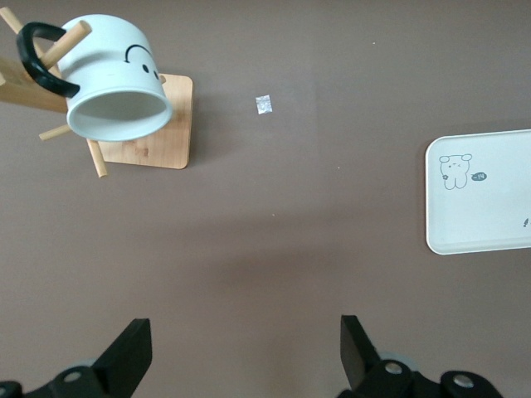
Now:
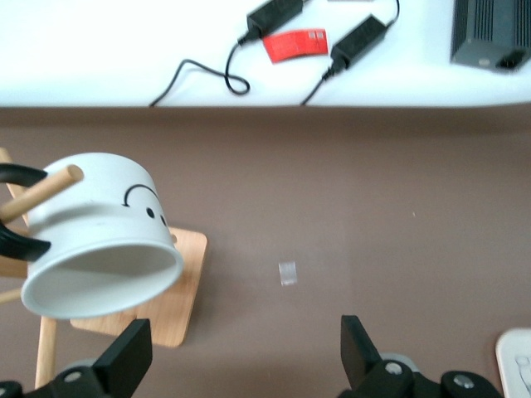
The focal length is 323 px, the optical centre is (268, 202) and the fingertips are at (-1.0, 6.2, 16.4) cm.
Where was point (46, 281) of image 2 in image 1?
[81, 113]
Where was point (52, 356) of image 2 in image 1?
[103, 160]
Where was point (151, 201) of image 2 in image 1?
[145, 59]
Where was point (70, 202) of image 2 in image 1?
[87, 50]
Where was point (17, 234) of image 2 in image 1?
[57, 77]
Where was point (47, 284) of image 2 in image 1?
[83, 115]
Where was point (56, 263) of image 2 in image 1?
[85, 100]
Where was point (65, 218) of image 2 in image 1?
[84, 64]
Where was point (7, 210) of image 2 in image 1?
[47, 58]
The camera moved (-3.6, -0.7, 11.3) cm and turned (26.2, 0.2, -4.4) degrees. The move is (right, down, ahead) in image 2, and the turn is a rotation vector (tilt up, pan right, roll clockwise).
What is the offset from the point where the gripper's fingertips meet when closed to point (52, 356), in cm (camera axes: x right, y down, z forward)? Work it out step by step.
Match in image 1: (103, 160)
Lens distortion: small
With the camera's turn undone = (103, 160) rotated by (-26.2, -0.2, 4.4) degrees = (93, 298)
Disparity in y = 298 - 356 = -58 px
Pixels from centre = 298 - 202 = 96 px
Depth = (focal length * move down - pixels from centre * move ahead) / disparity = (323 * (-0.7) - 96 * 11.3) / (-58) = (-226.1 - 1084.8) / (-58) = -1310.9 / (-58) = 22.6 cm
Right of the camera: about -15.3 cm
Down from the camera: about 10.9 cm
From the fingertips = (right, down, depth) - fingertips = (-15.3, 10.9, 22.6) - (-1.0, 6.2, 16.4) = (-14.3, 4.7, 6.2) cm
Would closing now pinch that exact spot? no
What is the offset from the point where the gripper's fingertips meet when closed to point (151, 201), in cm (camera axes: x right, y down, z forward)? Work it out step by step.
Match in image 1: (145, 59)
Lens distortion: small
With the camera's turn undone = (145, 59) rotated by (-26.2, -0.2, 4.4) degrees = (160, 207)
Disparity in x = 160 - 151 = 9 px, too small to triangulate
Depth: about 23.0 cm
Right of the camera = (x - centre x) * depth / focal length = (151 - 268) * 23.0 / 323 = -8.3 cm
Down from the camera = (y - centre y) * depth / focal length = (201 - 202) * 23.0 / 323 = -0.1 cm
From the fingertips = (right, down, depth) - fingertips = (-8.3, -0.1, 23.0) - (-1.0, 6.2, 16.4) = (-7.3, -6.3, 6.6) cm
Would closing now pinch that exact spot? no
